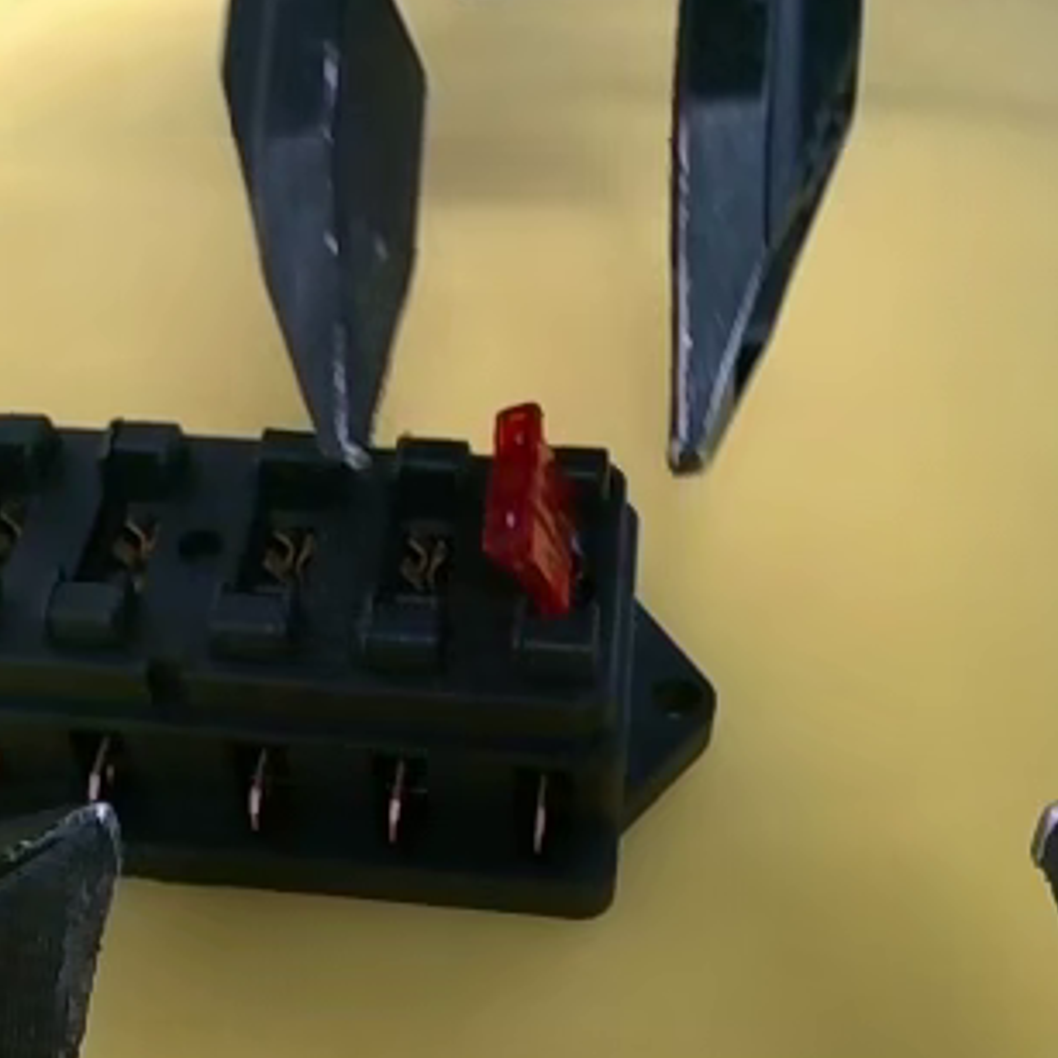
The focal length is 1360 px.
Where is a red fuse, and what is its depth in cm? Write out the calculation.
Location: (529, 501)
Opposite edges: (529, 404), (529, 594)
Size in pixels = 594 − 404 = 190 px
True size ≈ 2.0 cm
Depth = focal length × true size / size in pixels = 1360 × 2.0 / 190 = 14.3 cm
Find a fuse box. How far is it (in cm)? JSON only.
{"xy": [225, 656], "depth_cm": 13.7}
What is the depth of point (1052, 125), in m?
0.24
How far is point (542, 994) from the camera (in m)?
0.15
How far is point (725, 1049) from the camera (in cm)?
14.1
